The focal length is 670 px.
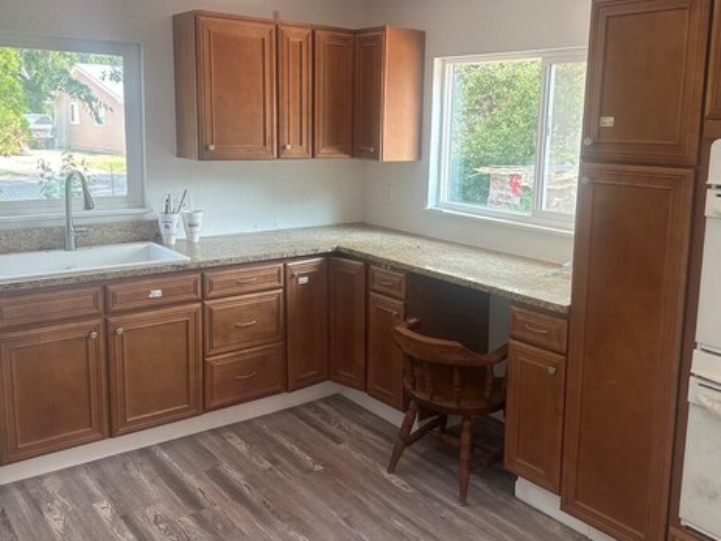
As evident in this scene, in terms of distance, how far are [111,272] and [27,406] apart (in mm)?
651

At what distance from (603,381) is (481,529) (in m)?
0.80

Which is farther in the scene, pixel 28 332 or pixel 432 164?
pixel 432 164

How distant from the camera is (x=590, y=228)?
2.37 meters

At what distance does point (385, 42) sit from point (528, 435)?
225cm

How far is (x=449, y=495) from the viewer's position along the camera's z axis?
116 inches

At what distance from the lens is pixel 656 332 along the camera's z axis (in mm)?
2223

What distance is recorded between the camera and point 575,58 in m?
3.13

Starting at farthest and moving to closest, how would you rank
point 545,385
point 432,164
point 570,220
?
point 432,164, point 570,220, point 545,385

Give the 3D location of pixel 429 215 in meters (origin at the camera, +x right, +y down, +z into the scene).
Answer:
(0.42, -0.33, 4.01)

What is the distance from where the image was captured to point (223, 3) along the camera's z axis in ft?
12.2

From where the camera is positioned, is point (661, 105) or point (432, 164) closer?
point (661, 105)

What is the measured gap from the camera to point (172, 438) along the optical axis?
11.3 ft

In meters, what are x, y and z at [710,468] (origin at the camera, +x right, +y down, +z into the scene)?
(1.13, 0.64, 2.13)

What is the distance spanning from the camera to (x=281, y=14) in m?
3.94

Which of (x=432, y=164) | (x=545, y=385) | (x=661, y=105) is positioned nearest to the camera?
(x=661, y=105)

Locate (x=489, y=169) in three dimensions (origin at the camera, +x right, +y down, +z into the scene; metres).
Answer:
(0.73, -0.57, 3.69)

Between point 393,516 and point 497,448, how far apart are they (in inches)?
31.4

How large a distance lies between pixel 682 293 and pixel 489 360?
0.82 metres

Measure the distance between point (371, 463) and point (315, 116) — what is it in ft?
6.36

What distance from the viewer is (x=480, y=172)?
3.75m

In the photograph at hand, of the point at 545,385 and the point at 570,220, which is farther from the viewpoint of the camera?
the point at 570,220

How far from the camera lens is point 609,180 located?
2292 millimetres
